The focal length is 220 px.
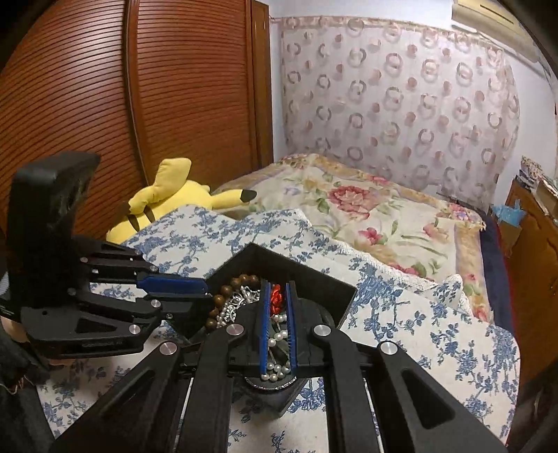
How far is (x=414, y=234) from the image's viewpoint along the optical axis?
2.566 ft

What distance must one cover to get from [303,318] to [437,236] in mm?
955

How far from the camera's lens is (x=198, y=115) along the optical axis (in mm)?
857

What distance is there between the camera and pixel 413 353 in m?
0.172

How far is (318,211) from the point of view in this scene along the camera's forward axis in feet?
2.994

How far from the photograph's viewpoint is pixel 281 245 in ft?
1.064

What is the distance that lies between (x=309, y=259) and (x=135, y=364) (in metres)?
0.263

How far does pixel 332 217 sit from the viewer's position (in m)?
0.870

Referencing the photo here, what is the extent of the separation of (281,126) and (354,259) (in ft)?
6.312

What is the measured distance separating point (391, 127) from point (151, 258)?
1943mm

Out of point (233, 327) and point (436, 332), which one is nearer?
point (233, 327)

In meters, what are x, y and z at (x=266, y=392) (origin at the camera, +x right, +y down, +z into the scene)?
(-0.010, 0.143, 0.156)

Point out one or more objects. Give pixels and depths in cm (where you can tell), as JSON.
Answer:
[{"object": "brown wooden bead bracelet", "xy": [223, 291]}, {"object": "red cord bracelet", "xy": [277, 296]}, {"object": "open black box", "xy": [314, 278], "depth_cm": 20.8}, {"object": "pearl strand", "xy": [277, 336]}, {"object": "yellow plush toy", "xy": [167, 198], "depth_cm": 62.0}]

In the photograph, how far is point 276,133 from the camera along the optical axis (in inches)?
83.27

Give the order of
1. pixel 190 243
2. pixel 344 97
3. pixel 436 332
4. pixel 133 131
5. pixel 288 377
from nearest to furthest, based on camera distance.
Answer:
1. pixel 288 377
2. pixel 436 332
3. pixel 190 243
4. pixel 133 131
5. pixel 344 97

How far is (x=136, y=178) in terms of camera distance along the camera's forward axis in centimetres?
75.0

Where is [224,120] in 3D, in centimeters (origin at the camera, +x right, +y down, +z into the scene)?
(-28.4, -60.8, 100.2)

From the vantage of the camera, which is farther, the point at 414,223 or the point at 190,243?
the point at 414,223
